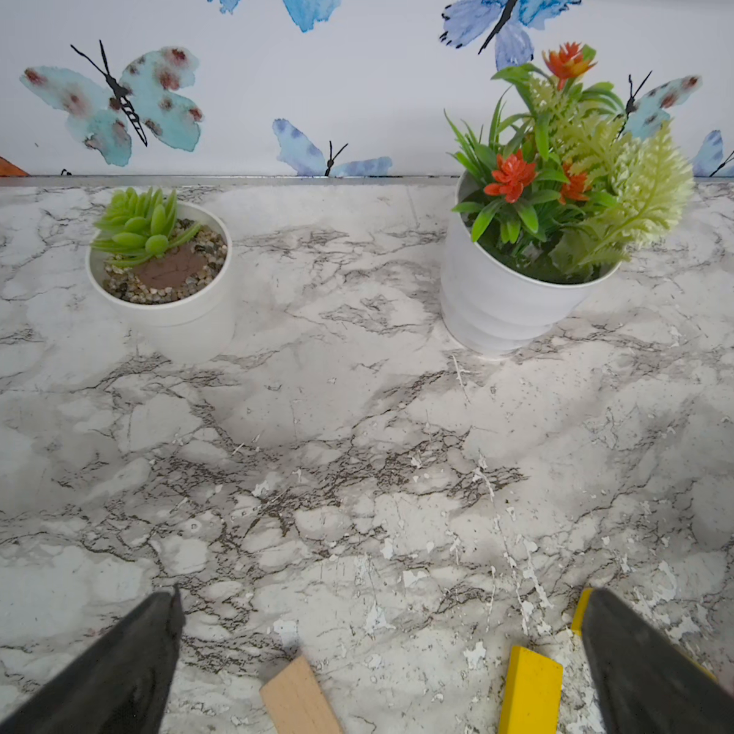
With respect to the gripper, is the larger flower pot near 500,309 located on the left or on the right?

right

How much further along its pointing direction must the tool tip go to reach the level of the larger flower pot near 500,309 (mm)? Just the number.

232

